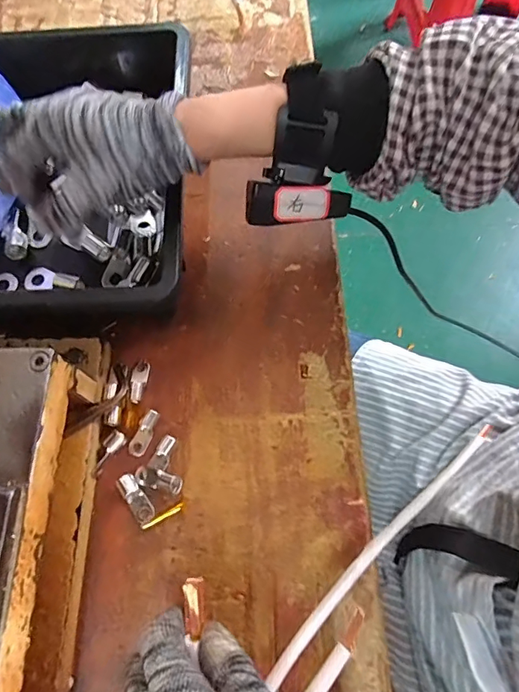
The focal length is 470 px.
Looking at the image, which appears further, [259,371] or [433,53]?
[259,371]

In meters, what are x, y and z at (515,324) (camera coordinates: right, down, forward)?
(0.585, -0.049, 1.081)

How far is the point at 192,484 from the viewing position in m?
0.313

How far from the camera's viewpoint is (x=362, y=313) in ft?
3.611

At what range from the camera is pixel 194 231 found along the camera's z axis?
1.257ft

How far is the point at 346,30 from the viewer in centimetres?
143.2

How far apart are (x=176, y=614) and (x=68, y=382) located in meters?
0.140

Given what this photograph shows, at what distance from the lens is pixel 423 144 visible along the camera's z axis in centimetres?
28.3

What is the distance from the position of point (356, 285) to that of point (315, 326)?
75.2 centimetres

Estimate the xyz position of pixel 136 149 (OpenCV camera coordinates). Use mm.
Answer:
(-71, -113, 272)

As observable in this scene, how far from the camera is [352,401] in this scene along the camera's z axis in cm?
32.9

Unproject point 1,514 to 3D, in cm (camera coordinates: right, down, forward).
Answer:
(-12.1, 7.9, 22.2)

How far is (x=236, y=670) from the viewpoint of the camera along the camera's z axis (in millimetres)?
213

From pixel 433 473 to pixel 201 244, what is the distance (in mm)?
320

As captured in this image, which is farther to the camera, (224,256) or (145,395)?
(224,256)

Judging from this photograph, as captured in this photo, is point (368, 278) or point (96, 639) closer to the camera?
point (96, 639)

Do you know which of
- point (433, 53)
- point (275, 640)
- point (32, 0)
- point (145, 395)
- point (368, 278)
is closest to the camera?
point (433, 53)

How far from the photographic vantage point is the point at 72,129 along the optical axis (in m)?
0.271

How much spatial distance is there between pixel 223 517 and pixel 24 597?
11.8cm

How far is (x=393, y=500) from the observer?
20.04 inches

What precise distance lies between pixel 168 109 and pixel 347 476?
25.1 centimetres

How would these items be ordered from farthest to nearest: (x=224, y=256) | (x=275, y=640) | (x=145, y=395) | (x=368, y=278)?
1. (x=368, y=278)
2. (x=224, y=256)
3. (x=145, y=395)
4. (x=275, y=640)

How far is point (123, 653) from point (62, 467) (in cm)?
11.6
